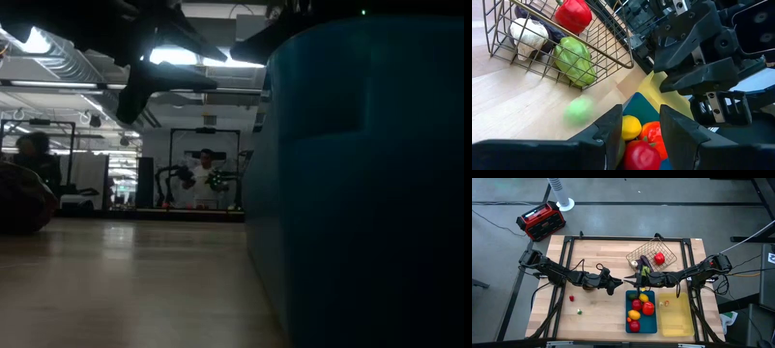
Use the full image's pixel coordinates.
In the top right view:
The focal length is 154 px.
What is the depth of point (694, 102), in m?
0.20
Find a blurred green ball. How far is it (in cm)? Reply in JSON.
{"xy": [578, 111], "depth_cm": 28.6}
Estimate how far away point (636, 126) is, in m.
0.30
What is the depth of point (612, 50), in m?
0.49
